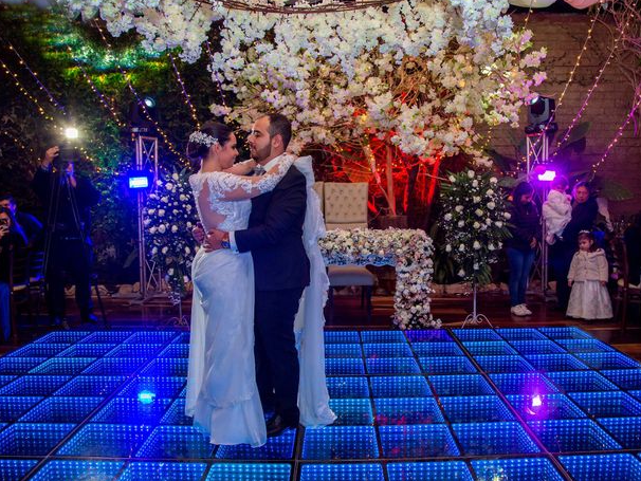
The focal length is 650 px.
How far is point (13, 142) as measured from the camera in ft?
29.3

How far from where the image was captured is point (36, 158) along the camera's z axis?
906cm

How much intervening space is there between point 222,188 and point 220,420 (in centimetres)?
122

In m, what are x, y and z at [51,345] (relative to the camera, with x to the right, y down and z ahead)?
(-2.38, 0.93, 5.70)

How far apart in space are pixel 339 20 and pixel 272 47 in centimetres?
84

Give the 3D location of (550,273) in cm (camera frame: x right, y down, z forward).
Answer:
(334, 48, 938)

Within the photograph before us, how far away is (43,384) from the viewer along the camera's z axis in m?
4.63

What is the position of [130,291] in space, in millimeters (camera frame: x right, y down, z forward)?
(-2710, 725, 9206)

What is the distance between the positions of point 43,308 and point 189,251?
2885 mm

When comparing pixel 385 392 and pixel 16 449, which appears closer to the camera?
pixel 16 449

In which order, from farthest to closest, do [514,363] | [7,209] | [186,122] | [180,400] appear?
[186,122]
[7,209]
[514,363]
[180,400]

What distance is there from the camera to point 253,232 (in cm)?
328

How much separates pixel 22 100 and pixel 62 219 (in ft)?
11.1

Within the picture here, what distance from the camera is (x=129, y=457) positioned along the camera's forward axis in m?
3.37

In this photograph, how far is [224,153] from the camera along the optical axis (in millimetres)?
3515

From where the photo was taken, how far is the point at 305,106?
7.94 metres

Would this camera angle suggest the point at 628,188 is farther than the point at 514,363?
Yes

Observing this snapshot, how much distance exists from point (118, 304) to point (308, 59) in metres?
3.89

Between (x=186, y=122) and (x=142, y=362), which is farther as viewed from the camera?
(x=186, y=122)

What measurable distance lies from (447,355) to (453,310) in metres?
2.49

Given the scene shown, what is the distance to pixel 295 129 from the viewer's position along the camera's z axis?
8.27 meters

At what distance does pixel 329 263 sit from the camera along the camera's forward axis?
6329 millimetres

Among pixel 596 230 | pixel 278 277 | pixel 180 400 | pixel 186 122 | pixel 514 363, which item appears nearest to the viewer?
pixel 278 277
